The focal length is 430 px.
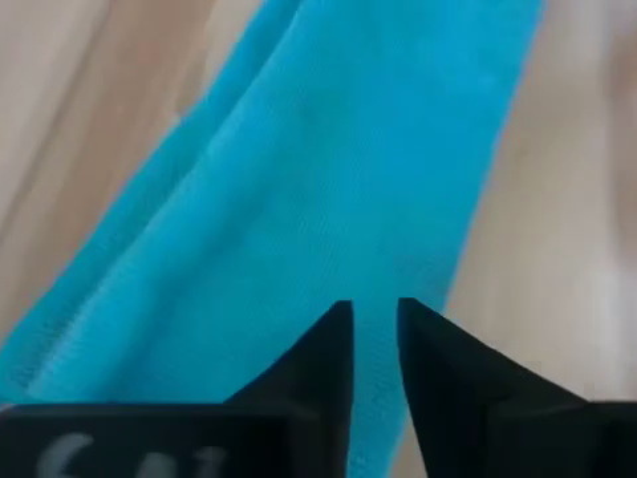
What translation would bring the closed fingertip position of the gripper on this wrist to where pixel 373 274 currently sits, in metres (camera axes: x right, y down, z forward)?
(0.005, -0.008, 0.038)

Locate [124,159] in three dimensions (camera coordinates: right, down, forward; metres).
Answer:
(-0.066, -0.027, 0.148)

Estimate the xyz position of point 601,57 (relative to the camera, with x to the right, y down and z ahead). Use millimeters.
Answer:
(143, -91, 211)

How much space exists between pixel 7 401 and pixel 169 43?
0.132 m

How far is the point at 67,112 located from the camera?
0.494 ft

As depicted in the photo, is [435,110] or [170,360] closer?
[170,360]

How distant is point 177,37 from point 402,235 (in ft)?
0.381

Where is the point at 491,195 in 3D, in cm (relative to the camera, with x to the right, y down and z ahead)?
(7.0, -1.7, 17.0)

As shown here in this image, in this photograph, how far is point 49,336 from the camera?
0.124 metres

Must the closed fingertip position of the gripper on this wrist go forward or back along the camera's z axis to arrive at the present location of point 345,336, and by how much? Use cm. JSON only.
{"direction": "back", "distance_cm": 2.6}

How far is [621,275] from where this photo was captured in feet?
0.553

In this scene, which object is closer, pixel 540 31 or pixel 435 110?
pixel 435 110

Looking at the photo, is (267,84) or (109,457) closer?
(109,457)

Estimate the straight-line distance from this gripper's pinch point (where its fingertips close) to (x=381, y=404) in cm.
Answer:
4.0

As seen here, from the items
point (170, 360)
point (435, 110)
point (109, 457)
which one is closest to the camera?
point (109, 457)

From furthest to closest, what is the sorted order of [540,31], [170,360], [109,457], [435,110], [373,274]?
[540,31] → [435,110] → [373,274] → [170,360] → [109,457]

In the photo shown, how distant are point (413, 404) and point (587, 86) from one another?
191 millimetres

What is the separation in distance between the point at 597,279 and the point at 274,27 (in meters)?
0.164

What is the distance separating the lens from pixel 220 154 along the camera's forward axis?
14.9cm

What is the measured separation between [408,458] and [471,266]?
7.0 cm

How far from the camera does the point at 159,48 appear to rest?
166 millimetres

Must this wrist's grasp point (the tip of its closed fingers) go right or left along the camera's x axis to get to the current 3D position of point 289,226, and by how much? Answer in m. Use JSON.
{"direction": "left", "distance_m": 0.023}

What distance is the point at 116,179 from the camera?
14.5cm

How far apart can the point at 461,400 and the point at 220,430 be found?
42mm

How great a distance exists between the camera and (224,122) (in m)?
0.155

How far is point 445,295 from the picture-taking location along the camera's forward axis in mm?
151

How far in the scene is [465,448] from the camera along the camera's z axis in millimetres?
63
